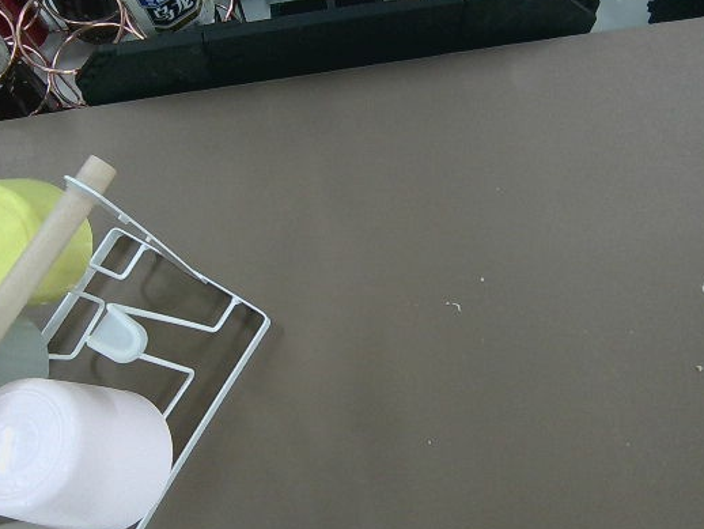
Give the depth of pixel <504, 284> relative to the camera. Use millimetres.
It's 439 mm away.
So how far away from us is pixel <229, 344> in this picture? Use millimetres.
Its depth is about 435 mm.
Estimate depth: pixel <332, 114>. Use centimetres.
Close to 47.8 cm.
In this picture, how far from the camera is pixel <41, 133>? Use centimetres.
That's 48.2 cm.
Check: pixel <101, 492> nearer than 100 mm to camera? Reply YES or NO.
NO
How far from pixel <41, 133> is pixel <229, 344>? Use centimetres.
Roughly 22.6 cm in a straight line.
